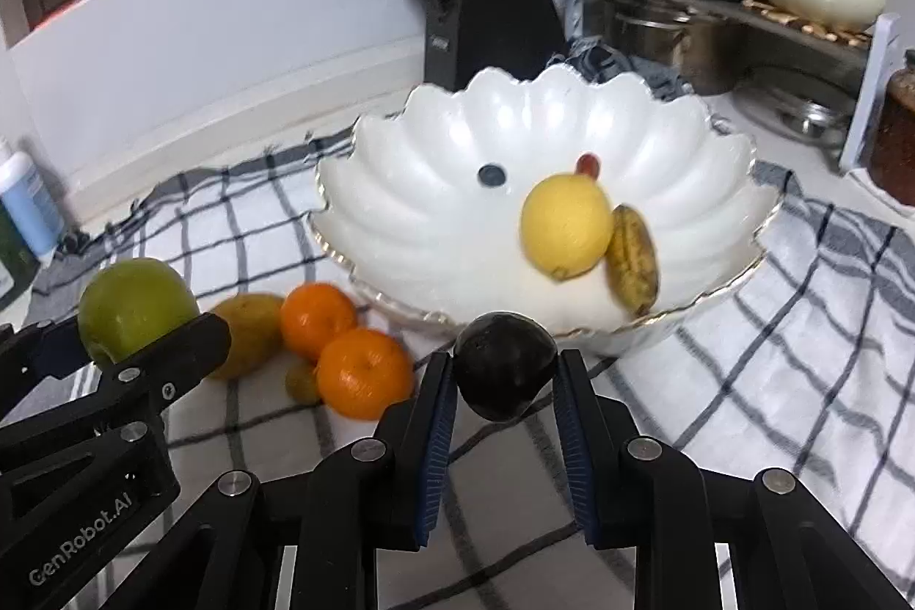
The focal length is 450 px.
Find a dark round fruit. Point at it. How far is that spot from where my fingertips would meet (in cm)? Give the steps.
Where the fingertips would meet: at (506, 369), depth ≈ 12.9 cm
Dark round fruit: at (506, 357), depth ≈ 11.0 cm
Ahead = object depth - fingertip depth = 11.0 - 12.9 = -1.9 cm
Right of the fingertips ≈ 0.0 cm
Down from the fingertips ≈ -0.9 cm
Straight-line distance = sqrt(ahead^2 + right^2 + down^2) = sqrt((-1.9)^2 + 0.0^2 + (-0.9)^2) = 2.1 cm
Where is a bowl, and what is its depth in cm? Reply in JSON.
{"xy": [425, 238], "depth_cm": 30.7}
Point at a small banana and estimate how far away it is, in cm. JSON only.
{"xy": [633, 271], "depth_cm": 23.1}
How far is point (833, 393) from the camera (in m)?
0.20
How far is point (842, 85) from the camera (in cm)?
43.1
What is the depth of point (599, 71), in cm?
48.2
